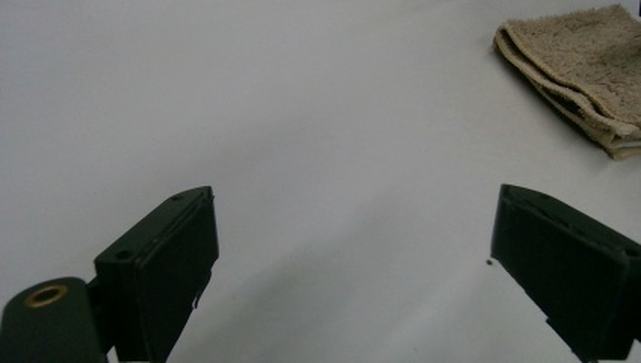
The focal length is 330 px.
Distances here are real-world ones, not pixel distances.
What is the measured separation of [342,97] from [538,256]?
0.151 m

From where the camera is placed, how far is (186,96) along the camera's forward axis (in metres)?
0.194

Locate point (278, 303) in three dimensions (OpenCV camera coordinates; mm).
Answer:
(-17, 48, 130)

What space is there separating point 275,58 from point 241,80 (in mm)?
33

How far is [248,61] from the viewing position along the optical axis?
8.60 inches

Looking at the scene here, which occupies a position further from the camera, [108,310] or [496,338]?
[496,338]

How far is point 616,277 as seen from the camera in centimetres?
6.0

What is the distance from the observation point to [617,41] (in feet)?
0.804

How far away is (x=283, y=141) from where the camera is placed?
180 millimetres

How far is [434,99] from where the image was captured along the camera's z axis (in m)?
0.212

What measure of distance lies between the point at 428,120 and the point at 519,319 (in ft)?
0.381

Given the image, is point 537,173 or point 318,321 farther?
point 537,173

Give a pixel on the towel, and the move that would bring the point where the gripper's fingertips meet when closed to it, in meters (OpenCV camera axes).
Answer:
(582, 68), offset (0.169, -0.085, 0.109)

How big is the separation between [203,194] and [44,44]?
0.693 feet

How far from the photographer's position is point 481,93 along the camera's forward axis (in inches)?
8.67

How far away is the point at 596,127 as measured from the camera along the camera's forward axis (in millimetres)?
193

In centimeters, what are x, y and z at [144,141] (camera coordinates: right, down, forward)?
(-9.3, -2.1, 17.2)

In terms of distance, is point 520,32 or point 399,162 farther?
point 520,32
